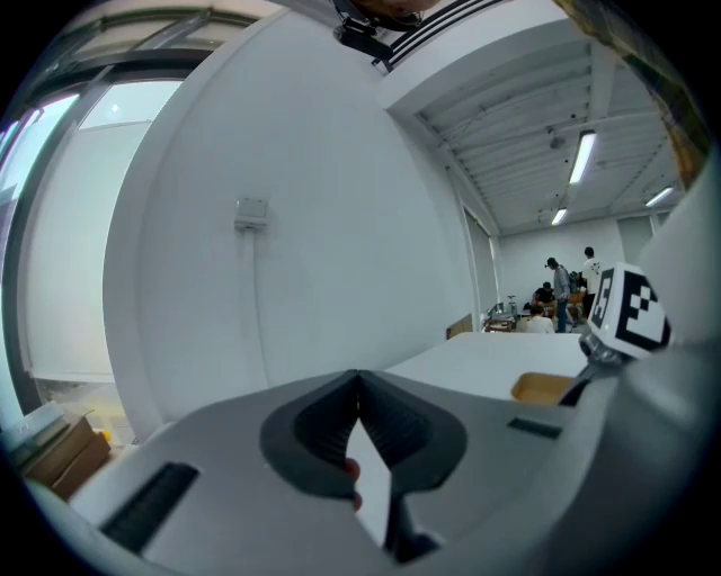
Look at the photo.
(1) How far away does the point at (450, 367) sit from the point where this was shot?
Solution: The point at (450, 367) appears at a camera distance of 472 millimeters.
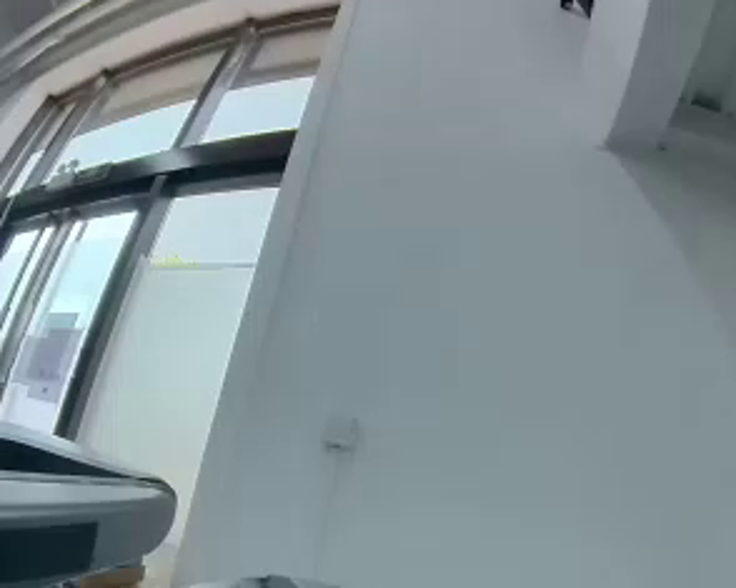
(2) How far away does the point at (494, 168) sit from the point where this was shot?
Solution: The point at (494, 168) appears at a camera distance of 1413 millimeters.
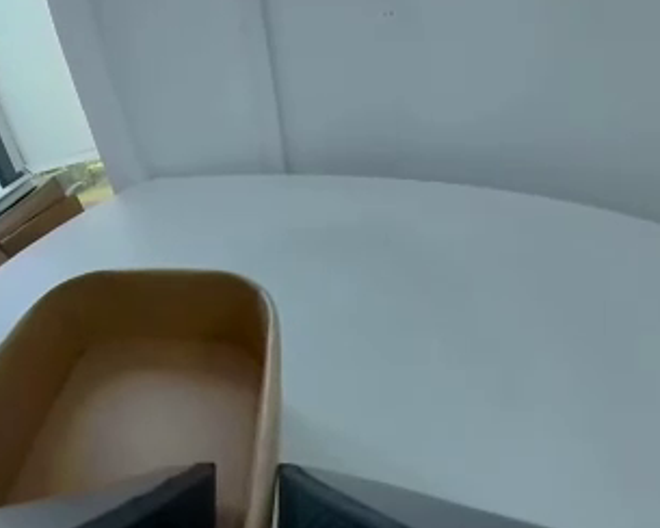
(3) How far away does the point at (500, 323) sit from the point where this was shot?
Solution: The point at (500, 323) appears at a camera distance of 232 millimeters.
